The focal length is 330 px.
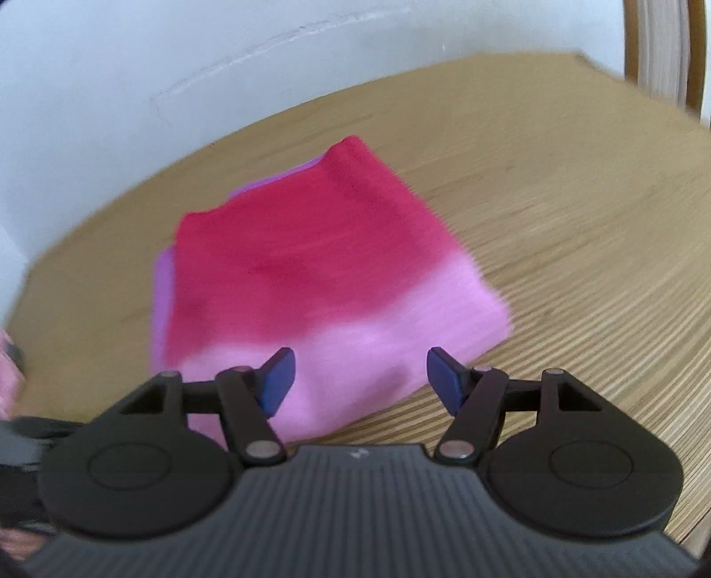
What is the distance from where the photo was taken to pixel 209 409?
88 millimetres

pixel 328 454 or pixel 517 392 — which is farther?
pixel 517 392

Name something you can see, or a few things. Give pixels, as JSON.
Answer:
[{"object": "white wall", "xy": [133, 89]}]

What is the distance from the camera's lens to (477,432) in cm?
6.6

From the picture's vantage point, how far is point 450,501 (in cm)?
4.7

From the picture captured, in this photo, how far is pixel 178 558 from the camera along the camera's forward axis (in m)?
0.032

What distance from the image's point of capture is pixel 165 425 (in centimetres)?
6.3

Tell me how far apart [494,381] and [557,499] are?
0.051m

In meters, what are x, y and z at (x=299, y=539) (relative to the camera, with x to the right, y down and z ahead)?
(-0.009, 0.035, 0.040)

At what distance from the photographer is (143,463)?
0.164ft

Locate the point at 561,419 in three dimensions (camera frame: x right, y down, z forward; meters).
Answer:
(0.047, 0.027, 0.065)

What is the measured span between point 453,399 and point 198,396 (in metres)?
0.082

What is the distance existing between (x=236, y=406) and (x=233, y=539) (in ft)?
0.140

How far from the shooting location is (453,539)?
0.039 m

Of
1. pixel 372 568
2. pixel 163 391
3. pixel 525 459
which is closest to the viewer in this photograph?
pixel 372 568

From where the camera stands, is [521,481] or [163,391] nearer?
[521,481]

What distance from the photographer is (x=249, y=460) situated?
5.8 cm

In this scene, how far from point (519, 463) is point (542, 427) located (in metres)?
0.014
